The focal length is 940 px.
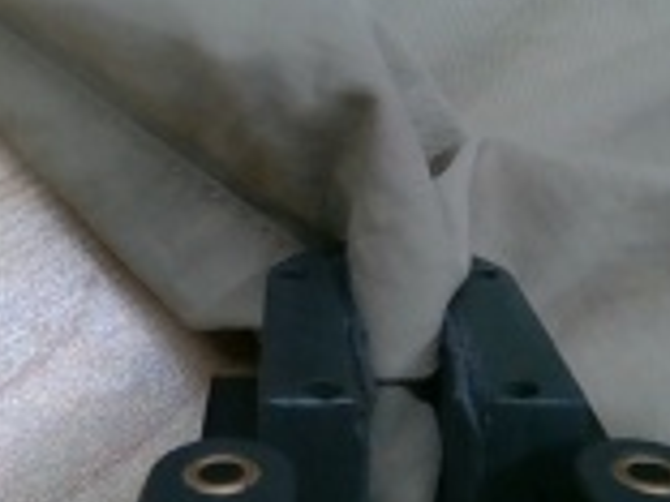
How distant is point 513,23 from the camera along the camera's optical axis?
5.14 inches

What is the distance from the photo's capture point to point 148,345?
0.11 meters

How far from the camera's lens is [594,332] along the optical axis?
10.4cm

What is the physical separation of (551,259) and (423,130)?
21mm

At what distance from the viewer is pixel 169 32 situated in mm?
99

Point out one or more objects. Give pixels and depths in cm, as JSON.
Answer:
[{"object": "beige cloth", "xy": [405, 220], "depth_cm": 9.7}]

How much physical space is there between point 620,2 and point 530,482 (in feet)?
0.28

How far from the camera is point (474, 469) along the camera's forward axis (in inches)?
3.11

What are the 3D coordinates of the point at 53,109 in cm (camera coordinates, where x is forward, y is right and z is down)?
(10.5, -3.2, -1.6)

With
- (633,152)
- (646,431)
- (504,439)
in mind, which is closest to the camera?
(504,439)

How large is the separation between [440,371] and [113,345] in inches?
1.70

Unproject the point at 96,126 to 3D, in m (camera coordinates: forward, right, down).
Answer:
(0.106, -0.027, -0.014)

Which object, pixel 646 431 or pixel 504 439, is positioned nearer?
pixel 504 439

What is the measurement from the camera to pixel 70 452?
0.348 feet

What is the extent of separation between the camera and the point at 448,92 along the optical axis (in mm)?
121

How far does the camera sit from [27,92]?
106 millimetres

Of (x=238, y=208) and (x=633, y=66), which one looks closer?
(x=238, y=208)

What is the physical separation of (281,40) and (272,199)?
0.057 feet
